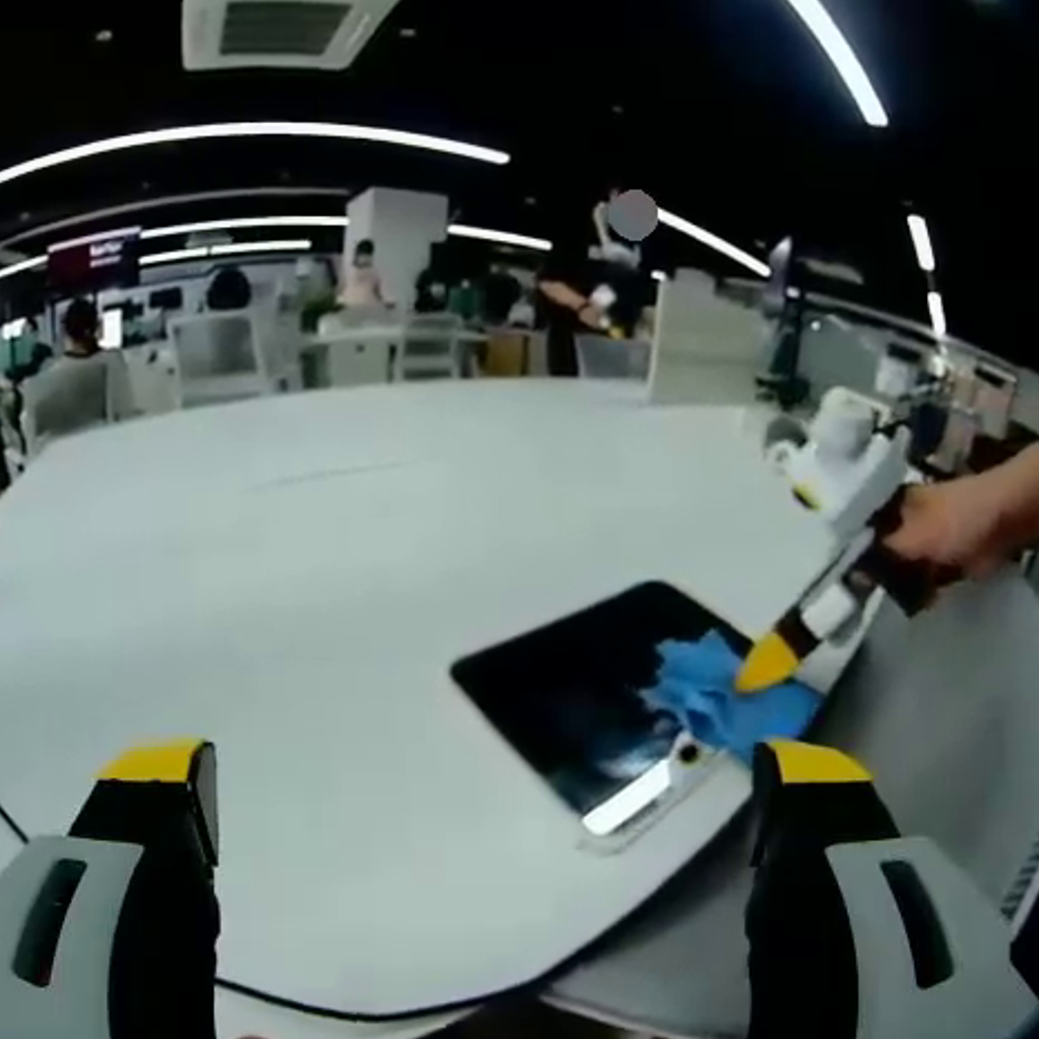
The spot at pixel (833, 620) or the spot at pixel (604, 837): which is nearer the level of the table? The spot at pixel (604, 837).
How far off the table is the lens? 22.6 cm.
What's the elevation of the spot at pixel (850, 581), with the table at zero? 11.8 cm.
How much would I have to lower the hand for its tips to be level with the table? 12.3 cm.
